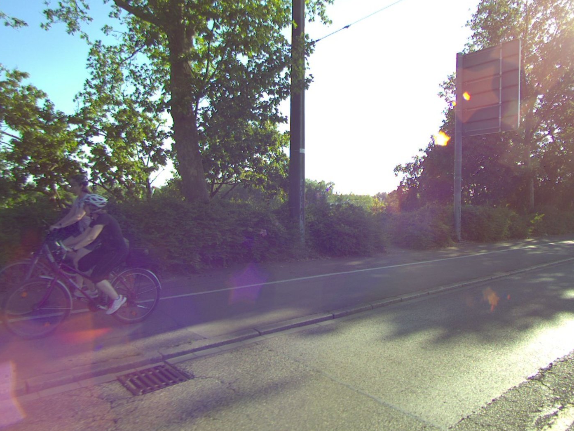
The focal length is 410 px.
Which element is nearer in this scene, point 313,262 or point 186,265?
point 186,265

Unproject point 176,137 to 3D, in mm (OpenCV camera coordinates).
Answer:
(-2589, -1750, 9566)

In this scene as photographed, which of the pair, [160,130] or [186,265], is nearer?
[186,265]

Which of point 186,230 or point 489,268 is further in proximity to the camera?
point 489,268

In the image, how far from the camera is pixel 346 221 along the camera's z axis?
41.2 ft

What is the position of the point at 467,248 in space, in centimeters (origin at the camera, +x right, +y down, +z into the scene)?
(636, 114, 1440)

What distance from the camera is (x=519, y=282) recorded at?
8384mm

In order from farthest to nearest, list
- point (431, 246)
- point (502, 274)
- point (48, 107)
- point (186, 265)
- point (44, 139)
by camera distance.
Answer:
point (431, 246)
point (48, 107)
point (44, 139)
point (502, 274)
point (186, 265)

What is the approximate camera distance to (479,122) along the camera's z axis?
17042mm

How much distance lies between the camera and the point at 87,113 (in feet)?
55.0

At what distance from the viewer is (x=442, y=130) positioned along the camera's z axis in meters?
27.8

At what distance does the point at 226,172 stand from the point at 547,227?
64.5 ft

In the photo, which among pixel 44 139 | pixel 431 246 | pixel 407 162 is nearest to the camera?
pixel 44 139

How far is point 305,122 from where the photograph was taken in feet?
37.6

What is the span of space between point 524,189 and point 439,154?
8.20m

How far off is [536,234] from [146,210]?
21.3m

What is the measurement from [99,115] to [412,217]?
1360 cm

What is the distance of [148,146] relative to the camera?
17.7 metres

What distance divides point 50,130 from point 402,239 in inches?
496

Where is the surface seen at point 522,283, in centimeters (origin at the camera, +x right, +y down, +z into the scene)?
(486, 134, 844)

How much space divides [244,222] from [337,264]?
2475mm

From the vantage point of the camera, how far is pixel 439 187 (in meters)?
27.7

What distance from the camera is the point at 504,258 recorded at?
11969 millimetres
